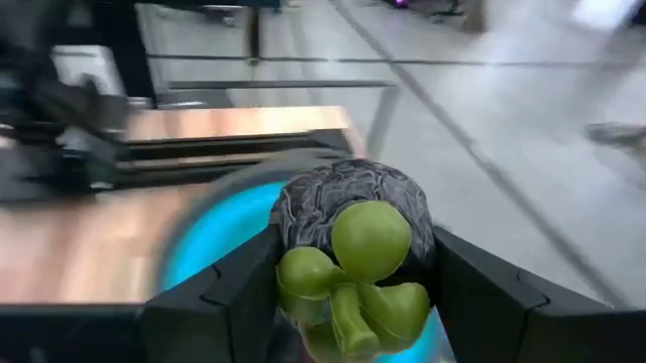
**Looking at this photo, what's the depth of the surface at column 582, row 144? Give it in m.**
2.21 metres

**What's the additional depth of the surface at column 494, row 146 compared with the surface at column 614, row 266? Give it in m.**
0.59 metres

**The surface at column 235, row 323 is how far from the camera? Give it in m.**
0.06 metres

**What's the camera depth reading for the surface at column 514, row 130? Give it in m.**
2.25 metres

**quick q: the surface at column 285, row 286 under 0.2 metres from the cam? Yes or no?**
Yes

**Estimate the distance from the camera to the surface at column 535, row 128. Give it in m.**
2.29 metres

